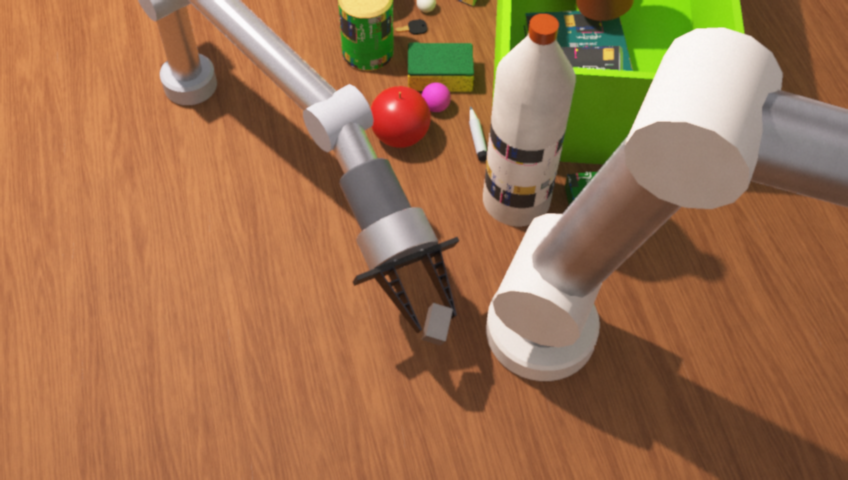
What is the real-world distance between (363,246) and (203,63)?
442 mm

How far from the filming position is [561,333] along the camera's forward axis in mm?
1060

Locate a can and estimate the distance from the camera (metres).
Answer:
(366, 33), 1.352 metres

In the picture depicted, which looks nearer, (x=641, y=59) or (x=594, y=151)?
(x=594, y=151)

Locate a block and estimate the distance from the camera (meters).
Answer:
(437,324), 1.086 meters

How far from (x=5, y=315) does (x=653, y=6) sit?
1.00 m

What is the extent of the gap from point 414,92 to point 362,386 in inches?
15.73

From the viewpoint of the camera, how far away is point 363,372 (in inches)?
45.54

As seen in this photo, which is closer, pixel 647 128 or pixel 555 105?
pixel 647 128

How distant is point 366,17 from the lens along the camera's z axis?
4.355 feet

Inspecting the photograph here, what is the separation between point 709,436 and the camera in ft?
3.67

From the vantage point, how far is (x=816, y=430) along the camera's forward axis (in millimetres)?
1126

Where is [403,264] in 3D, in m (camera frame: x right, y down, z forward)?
(-0.023, 0.027, 1.108)

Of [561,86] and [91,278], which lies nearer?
[561,86]

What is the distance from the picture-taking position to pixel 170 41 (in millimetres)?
1292

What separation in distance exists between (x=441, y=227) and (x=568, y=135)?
8.03 inches

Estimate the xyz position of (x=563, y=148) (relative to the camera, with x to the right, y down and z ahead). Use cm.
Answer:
(18.4, -12.0, 130.9)

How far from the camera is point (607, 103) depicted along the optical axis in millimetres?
1231

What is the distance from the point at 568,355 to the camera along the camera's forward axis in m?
1.13
